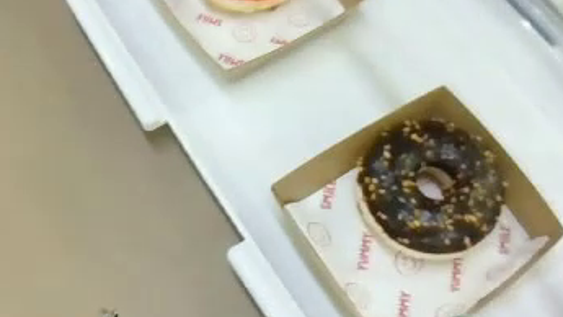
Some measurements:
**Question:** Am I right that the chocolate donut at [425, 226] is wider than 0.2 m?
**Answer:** No

